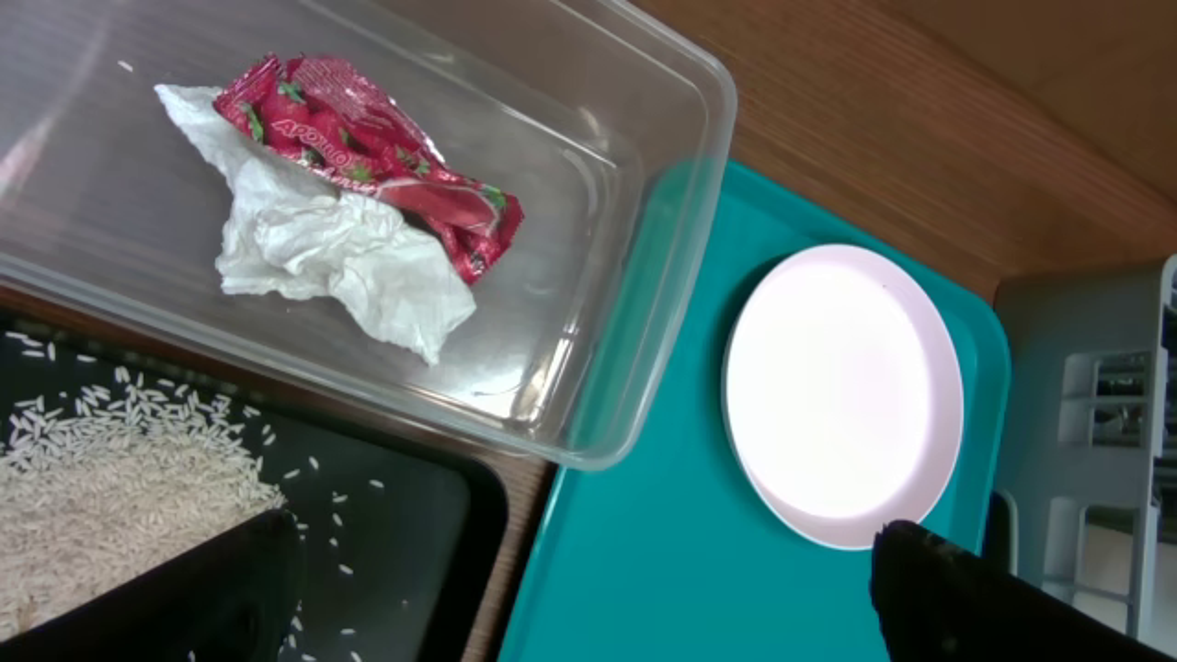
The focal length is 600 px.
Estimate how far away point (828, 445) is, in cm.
38.0
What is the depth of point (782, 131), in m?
0.405
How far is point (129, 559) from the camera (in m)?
0.246
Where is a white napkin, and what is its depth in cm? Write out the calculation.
Pixel: (320, 241)
Opposite edges: (250, 293), (325, 182)
Size in pixels = √((325 - 250)² + (293 - 182)²) = 134 px
Actual size ≈ 5.8 cm
Depth = focal length · actual size / size in pixels = 600 · 5.8 / 134 = 26.0 cm
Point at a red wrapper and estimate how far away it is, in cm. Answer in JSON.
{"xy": [300, 103], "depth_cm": 25.1}
